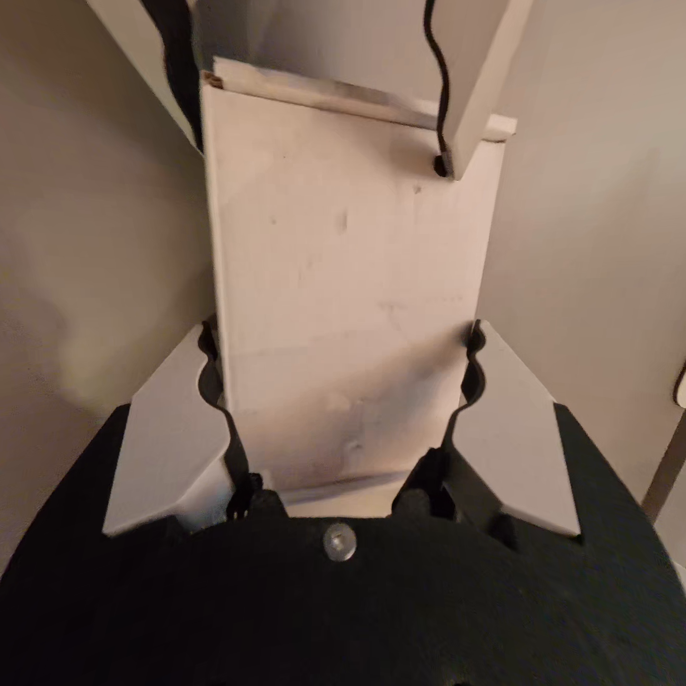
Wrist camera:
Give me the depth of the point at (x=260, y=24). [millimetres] 118 mm
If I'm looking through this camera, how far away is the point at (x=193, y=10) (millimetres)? 112 mm
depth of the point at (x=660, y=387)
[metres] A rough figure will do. 0.27 m
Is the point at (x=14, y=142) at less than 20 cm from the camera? yes
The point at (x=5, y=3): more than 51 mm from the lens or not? yes
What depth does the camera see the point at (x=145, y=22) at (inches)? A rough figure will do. 3 in
